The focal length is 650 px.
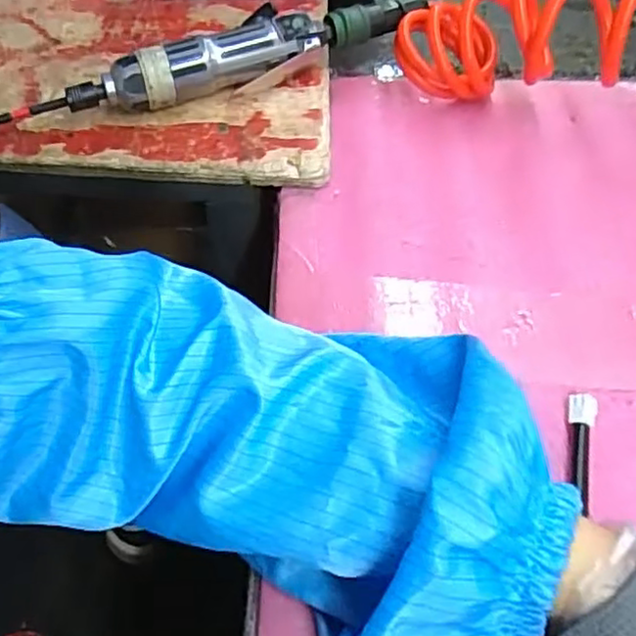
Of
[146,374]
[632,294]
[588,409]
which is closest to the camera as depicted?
[146,374]

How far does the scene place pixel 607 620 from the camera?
23.0cm

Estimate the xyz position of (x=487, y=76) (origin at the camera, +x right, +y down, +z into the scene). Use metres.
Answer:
(0.117, -0.172, 0.459)

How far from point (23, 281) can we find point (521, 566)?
7.68 inches

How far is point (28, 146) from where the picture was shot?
1.335 feet

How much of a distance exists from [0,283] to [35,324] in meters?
0.025

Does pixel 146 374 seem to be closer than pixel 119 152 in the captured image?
Yes

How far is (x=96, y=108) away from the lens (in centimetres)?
41.7

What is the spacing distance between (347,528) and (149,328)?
0.343 ft

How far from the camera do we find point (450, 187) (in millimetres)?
412

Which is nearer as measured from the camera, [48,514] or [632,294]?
[48,514]

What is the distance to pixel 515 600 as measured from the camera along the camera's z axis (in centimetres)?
23.7

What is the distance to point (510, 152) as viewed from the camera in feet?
1.423

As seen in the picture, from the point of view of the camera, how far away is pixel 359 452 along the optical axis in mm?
253

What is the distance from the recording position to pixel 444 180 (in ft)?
1.358

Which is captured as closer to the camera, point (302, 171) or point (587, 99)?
point (302, 171)

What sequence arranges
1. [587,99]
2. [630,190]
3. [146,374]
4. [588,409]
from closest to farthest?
[146,374] < [588,409] < [630,190] < [587,99]

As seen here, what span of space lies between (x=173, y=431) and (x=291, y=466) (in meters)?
0.047

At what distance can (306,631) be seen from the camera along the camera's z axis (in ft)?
0.924

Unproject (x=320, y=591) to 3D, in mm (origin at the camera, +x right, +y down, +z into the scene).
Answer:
(-3, 96, 270)

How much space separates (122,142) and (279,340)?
21.1 centimetres

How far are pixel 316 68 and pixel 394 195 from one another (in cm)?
12.3

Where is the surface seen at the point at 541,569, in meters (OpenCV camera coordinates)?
(0.064, 0.072, 0.234)
